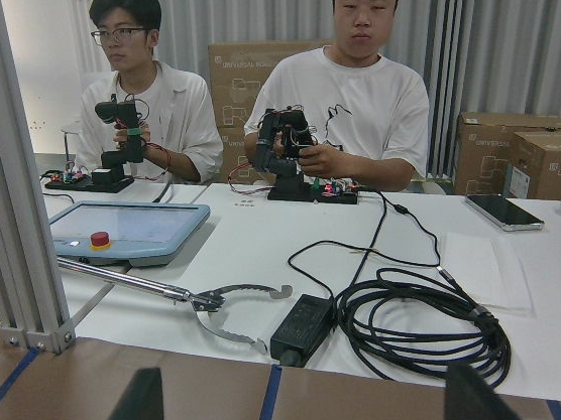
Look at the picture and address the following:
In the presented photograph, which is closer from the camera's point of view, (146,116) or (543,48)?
(146,116)

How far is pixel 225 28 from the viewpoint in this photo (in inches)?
122.90

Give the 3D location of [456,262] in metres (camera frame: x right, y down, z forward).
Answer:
(0.286, 0.085, 0.774)

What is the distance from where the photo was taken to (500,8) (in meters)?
2.888

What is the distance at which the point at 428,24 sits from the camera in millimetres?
2971

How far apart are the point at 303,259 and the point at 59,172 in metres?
0.725

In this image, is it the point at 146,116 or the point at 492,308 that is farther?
the point at 146,116

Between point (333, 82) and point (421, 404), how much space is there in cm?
113.9

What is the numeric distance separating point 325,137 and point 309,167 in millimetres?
248

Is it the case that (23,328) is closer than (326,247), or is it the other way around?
(23,328)

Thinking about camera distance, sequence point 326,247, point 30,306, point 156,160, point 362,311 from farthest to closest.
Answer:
point 156,160
point 326,247
point 362,311
point 30,306

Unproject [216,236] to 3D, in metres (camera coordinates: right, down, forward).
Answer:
(-0.121, 0.049, 0.882)

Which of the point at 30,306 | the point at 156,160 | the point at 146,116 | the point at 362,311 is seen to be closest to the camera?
the point at 30,306

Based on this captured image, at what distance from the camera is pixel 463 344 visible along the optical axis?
1.899 ft

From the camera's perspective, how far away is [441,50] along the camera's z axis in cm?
301.1

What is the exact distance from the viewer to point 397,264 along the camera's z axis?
0.781m

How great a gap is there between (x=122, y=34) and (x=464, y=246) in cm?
105.9

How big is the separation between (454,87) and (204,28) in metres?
1.698

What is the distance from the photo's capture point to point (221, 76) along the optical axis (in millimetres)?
2793

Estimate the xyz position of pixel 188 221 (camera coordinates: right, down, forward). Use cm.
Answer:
(-17.0, 2.0, 85.7)

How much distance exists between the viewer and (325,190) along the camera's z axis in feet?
3.454

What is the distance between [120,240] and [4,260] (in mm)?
372

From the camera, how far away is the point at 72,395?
415mm
